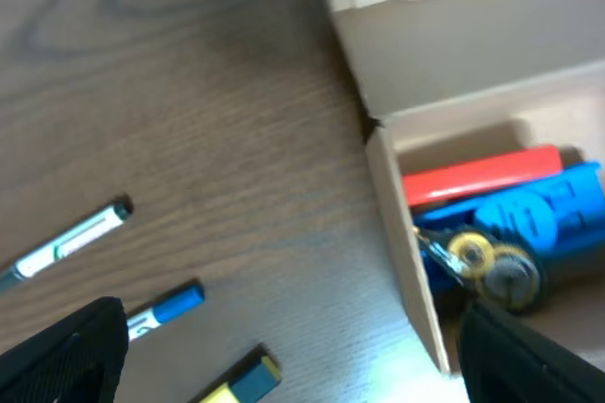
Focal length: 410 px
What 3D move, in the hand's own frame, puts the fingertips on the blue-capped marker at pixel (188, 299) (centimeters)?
Move the gripper 8 cm left, 15 cm down and 17 cm forward.
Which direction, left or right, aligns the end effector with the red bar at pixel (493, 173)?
Going by the photo, right.
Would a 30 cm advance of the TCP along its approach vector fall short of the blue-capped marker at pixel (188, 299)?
no
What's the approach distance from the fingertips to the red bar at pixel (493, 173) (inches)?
7 in or so.
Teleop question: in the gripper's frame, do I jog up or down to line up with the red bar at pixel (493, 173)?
In the gripper's frame, pointing straight at the red bar at pixel (493, 173) requires the gripper to move down.
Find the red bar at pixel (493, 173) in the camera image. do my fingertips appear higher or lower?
In the camera image, the fingertips appear lower than the red bar at pixel (493, 173).
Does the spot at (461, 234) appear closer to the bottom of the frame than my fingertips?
No.
